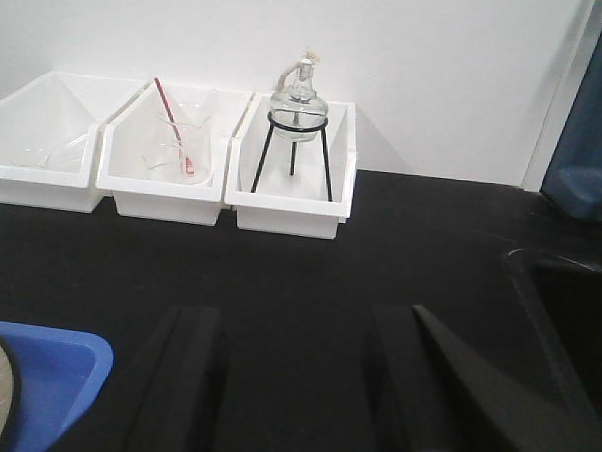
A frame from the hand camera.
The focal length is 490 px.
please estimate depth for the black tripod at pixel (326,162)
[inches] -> The black tripod at pixel (326,162) sits about 25.7 in away.
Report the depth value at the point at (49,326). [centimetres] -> About 48.6 cm from the camera.
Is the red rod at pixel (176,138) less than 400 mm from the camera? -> No.
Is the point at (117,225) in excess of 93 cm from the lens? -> No.
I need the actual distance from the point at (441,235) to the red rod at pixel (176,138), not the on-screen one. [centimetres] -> It comes to 41.3 cm.
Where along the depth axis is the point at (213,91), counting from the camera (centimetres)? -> Looks like 75.0 cm.
